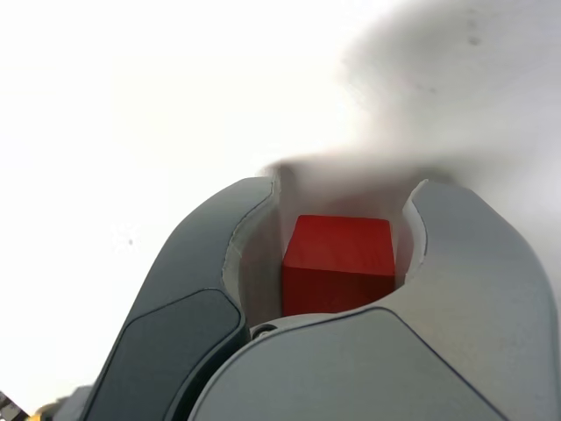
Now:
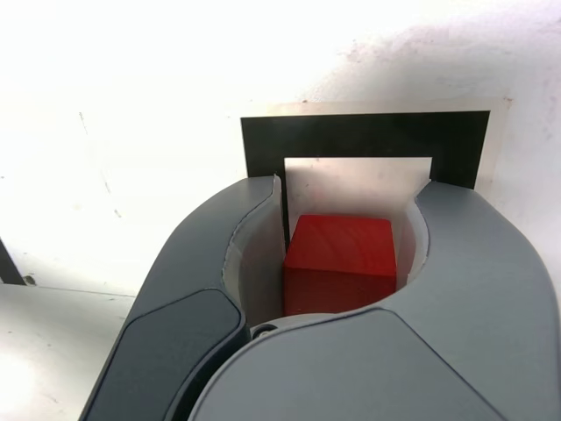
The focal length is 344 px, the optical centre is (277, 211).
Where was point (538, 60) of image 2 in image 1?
out of view
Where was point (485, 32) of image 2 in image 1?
out of view
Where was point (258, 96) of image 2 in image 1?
out of view
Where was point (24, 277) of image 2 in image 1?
out of view
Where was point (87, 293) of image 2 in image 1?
out of view
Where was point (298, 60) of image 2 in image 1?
out of view
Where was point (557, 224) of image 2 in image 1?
out of view
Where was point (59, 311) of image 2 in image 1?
out of view
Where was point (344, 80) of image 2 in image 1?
out of view
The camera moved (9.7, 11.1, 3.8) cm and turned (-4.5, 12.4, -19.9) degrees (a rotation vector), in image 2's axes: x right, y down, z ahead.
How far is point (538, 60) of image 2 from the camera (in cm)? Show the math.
In image 1: out of view, so can't triangulate
Depth ≈ 11.6 cm
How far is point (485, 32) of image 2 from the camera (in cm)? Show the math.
In image 1: out of view, so can't triangulate
Depth ≈ 11.6 cm
